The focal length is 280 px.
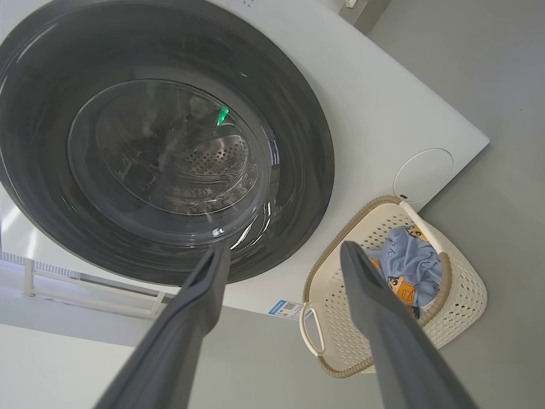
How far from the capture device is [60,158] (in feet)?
1.257

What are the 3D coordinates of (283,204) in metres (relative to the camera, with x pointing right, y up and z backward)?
(0.017, -0.001, -0.431)

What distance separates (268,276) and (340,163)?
0.283 meters

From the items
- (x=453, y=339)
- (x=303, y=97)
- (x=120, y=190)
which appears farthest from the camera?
(x=120, y=190)

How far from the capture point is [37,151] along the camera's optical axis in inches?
14.19

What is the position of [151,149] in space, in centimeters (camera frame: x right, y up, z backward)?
(-18.8, 8.5, -44.0)

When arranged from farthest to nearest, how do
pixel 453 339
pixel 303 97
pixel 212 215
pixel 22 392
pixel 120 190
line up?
pixel 22 392, pixel 212 215, pixel 120 190, pixel 453 339, pixel 303 97

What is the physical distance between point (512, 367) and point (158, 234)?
0.551 metres

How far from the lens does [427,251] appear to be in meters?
0.385

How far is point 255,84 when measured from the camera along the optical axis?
321mm

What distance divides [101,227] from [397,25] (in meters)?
0.952

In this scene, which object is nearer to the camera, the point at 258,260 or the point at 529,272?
the point at 529,272

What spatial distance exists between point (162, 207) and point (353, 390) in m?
0.500

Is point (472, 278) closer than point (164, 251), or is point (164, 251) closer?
point (472, 278)

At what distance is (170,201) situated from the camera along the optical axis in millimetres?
509

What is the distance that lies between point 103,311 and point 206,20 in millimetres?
1636

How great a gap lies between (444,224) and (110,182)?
22.16 inches

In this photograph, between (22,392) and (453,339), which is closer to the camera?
(453,339)

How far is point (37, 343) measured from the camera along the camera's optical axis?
3.809ft

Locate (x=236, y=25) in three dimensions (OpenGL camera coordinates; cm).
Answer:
(-3.6, 18.3, -28.5)

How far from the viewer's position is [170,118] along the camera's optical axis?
1.327 ft

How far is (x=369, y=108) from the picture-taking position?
381 millimetres

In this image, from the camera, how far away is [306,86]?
1.039 feet
